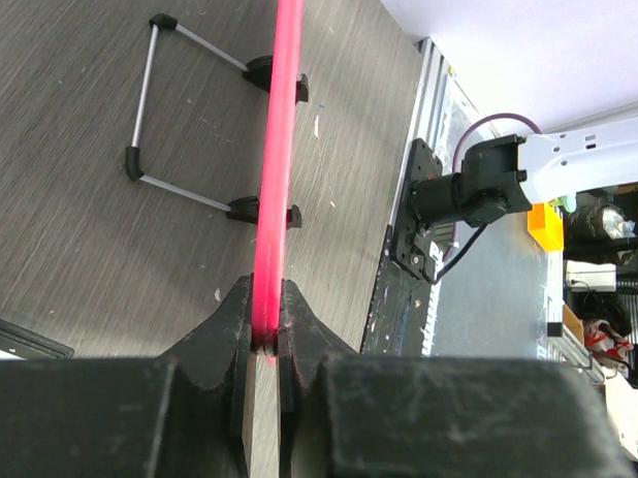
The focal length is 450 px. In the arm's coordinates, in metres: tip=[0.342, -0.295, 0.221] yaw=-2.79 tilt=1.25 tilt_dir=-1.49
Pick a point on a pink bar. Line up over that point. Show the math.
Pink bar: at (276, 253)
Where the gripper would land: (78, 323)
Offset right in the image: about -0.028 m, after correcting for the viewing angle (in raw pixels, the point is right of the landing spot)
Offset up in the image: about 0.000 m
Image right, in the arm's axes = (cos(yaw), sin(yaw)) = (cos(-2.79), sin(-2.79)) = (-0.939, -0.344)
Image up, in the arm's axes = (-sin(yaw), cos(yaw)) = (0.344, -0.939)
Move = offset right * image right + offset up * image up = -0.028 * (-0.939, -0.344) + 0.000 * (0.344, -0.939) = (0.026, 0.010) m
Goal = tip + move = (0.342, -0.295) + (0.026, 0.010) = (0.368, -0.285) m
Length of the move = sqrt(0.026^2 + 0.010^2) = 0.028 m
Lined up to begin with (within 0.02 m)? 0.028 >= 0.02, so no
